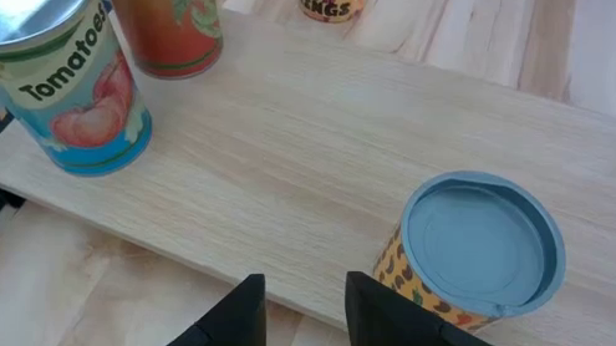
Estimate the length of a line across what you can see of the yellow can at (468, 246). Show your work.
True size ≈ 6.3 cm
Edge pixels: (405, 212), (554, 292)
Size in pixels = √((554 - 405)² + (292 - 212)²) = 169 px
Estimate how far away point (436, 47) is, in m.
0.354
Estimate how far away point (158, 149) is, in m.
0.255
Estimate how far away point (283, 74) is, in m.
0.282
